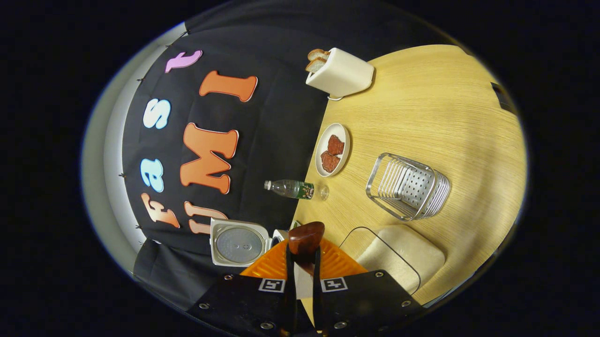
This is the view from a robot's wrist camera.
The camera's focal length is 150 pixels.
Input: What's the depth to pixel x=269, y=139?
Output: 71.1cm
Input: please estimate depth for pixel x=225, y=163
Output: 68.1cm
Input: Compute the depth of pixel x=402, y=97 in camera coordinates.
Output: 24.8cm
Input: camera to pixel x=392, y=108 distance pls
Output: 28.4cm
Input: So how far away from us is pixel x=249, y=150 in this picture?
Output: 70.1cm
Input: Please tell me the depth of pixel x=390, y=142 as seen from the camera.
Output: 29.2cm
Input: What depth would a depth sensor at the camera report for pixel x=344, y=204?
Output: 42.7cm
